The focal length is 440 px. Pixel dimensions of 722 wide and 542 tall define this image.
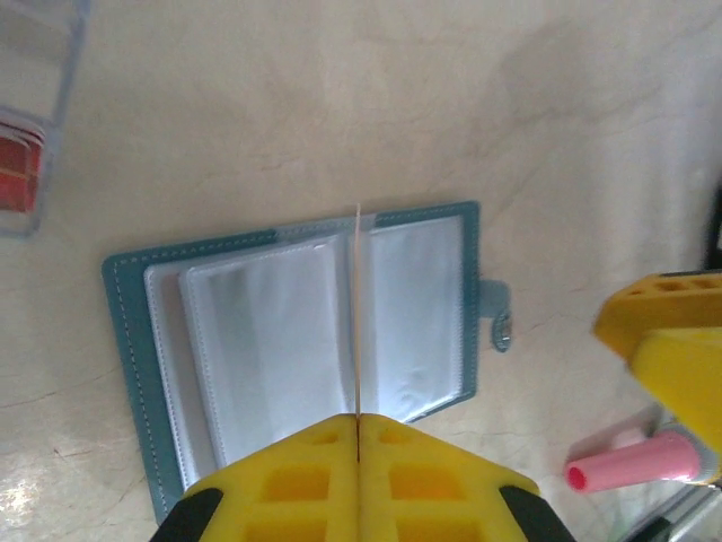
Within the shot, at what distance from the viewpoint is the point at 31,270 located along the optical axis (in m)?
0.128

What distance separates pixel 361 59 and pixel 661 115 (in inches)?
9.79

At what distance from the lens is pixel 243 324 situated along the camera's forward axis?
15.5 cm

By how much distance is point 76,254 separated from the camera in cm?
13.3

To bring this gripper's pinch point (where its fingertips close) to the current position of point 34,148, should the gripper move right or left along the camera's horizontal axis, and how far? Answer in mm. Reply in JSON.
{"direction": "left", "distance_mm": 61}

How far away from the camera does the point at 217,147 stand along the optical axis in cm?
14.9

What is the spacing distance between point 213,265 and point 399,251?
78 mm

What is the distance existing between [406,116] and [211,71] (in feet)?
0.269

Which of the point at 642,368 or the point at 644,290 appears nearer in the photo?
the point at 642,368

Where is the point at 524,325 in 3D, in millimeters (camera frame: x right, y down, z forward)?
(101, 32, 264)

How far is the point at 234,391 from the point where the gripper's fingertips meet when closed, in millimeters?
79

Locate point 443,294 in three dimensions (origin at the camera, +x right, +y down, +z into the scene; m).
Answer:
(0.042, 0.010, 0.206)

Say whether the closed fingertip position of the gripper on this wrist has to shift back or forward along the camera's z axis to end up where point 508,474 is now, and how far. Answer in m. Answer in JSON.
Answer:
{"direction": "back", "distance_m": 0.027}

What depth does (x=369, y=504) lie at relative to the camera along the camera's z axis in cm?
5.9

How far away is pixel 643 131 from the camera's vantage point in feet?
0.965

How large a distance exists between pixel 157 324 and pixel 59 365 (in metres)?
0.031

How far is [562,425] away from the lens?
12.30 inches

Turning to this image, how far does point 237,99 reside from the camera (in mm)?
150

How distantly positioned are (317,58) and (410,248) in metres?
0.083

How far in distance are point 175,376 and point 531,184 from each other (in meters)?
0.201

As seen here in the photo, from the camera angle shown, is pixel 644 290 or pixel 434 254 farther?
pixel 434 254

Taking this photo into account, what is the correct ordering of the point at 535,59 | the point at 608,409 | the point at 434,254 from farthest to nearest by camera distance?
the point at 608,409 → the point at 535,59 → the point at 434,254

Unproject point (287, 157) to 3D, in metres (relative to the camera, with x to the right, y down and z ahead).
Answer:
(-0.025, -0.042, 0.163)

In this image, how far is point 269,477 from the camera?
2.71 inches

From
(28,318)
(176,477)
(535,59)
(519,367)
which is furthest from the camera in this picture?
(519,367)

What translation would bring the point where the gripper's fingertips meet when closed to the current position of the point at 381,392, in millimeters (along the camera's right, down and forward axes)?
(11, 18, 103)
